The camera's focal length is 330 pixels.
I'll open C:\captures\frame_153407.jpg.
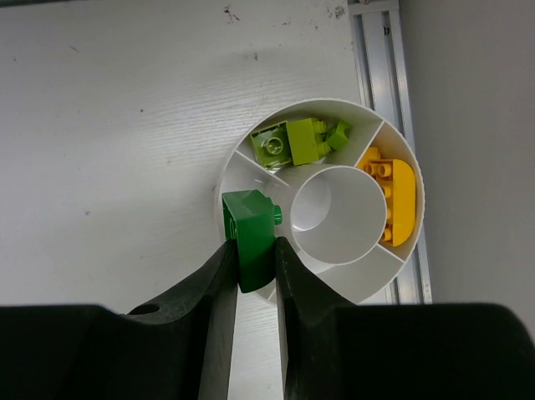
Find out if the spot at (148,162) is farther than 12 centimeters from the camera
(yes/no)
yes
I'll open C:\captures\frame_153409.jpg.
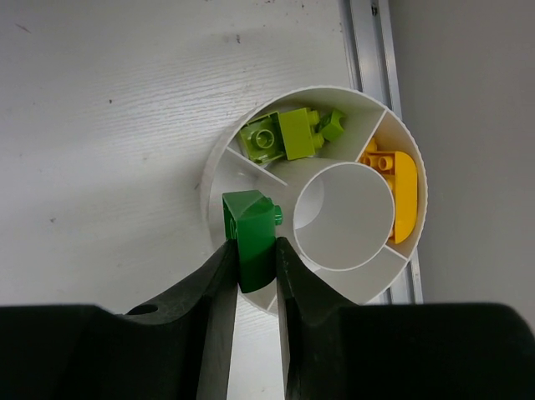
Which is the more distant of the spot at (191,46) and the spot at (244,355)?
the spot at (244,355)
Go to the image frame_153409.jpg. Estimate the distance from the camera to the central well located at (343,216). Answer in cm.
23.8 centimeters
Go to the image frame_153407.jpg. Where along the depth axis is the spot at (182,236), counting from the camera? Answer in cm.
30.3 centimeters
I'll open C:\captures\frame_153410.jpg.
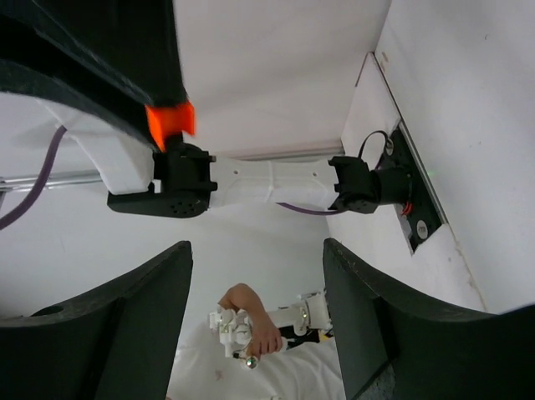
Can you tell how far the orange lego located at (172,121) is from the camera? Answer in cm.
12.8 centimeters
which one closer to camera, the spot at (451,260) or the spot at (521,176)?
the spot at (521,176)
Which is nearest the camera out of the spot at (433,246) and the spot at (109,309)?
the spot at (109,309)
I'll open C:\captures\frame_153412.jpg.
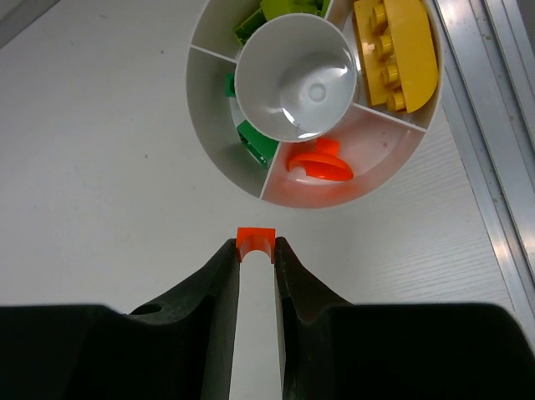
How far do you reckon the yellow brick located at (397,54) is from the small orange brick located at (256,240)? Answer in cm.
12.6 centimeters
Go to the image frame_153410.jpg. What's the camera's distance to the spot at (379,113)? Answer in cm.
65.7 centimeters
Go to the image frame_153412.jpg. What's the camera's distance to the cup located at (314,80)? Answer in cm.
25.1 centimeters
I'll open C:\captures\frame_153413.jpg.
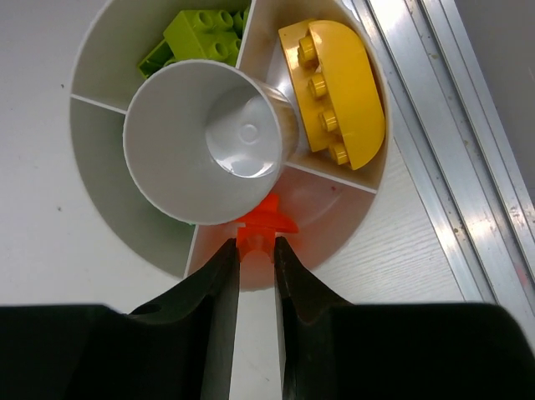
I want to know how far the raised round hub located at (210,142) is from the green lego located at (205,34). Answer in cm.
6.9 centimeters
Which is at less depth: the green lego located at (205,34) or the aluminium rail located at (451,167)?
the green lego
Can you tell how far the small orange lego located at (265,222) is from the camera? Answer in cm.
16.1 centimeters
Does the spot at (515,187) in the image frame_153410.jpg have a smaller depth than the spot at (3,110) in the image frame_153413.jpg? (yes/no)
no
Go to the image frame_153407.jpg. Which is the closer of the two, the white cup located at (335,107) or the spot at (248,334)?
the spot at (248,334)
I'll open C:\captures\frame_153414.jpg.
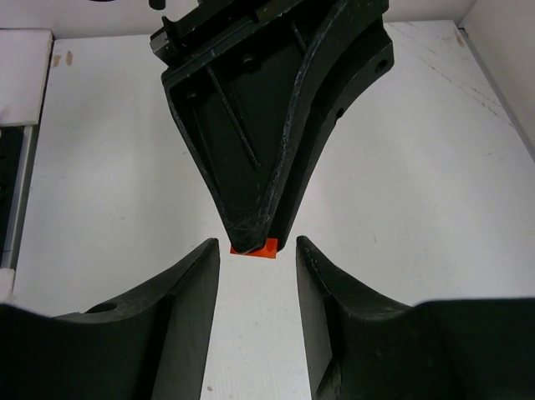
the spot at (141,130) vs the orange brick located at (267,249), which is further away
the spot at (141,130)
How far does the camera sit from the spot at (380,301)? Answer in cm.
7.8 centimeters
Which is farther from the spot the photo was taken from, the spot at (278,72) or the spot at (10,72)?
the spot at (10,72)
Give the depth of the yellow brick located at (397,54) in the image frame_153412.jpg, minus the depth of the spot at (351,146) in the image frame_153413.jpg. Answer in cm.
3.2 centimeters
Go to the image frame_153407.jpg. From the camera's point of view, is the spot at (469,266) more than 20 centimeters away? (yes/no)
yes
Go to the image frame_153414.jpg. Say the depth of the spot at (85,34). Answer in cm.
53.6 centimeters
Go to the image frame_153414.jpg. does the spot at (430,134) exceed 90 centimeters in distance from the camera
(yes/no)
no
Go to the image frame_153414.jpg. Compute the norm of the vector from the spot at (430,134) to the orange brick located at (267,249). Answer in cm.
43.3 centimeters
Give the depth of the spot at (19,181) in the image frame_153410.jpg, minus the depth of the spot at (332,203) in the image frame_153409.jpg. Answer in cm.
59.1 centimeters
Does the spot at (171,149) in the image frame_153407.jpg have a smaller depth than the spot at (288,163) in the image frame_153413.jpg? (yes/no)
no
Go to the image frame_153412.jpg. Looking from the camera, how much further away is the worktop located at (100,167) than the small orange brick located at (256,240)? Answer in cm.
21.3 centimeters
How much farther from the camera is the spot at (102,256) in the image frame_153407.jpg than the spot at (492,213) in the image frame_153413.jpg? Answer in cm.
4.9 centimeters
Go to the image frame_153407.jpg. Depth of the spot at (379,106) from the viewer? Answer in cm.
33.7 centimeters
